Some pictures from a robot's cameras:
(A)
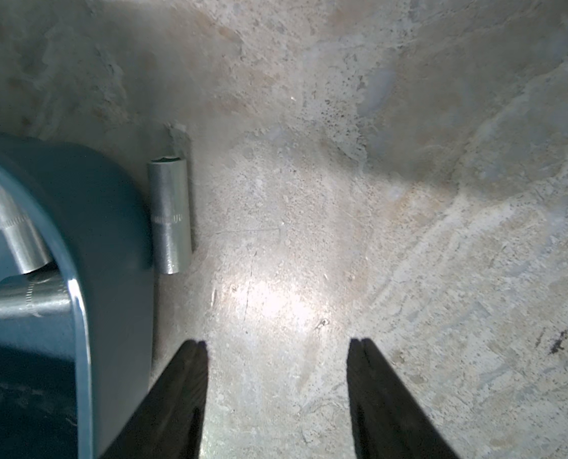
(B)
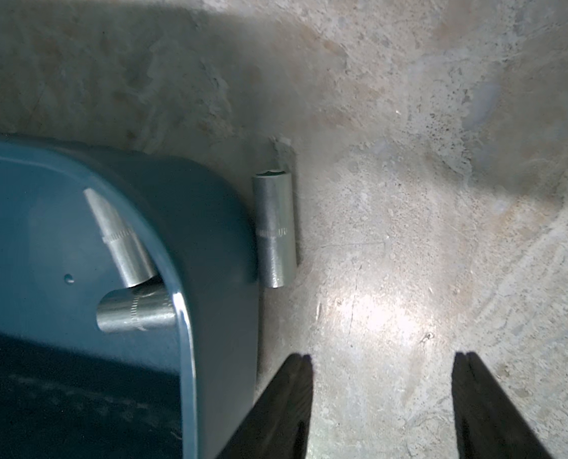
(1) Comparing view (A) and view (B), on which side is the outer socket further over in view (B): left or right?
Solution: right
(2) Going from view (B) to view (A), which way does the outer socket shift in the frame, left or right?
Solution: left
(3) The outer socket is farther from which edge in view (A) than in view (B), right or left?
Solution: right
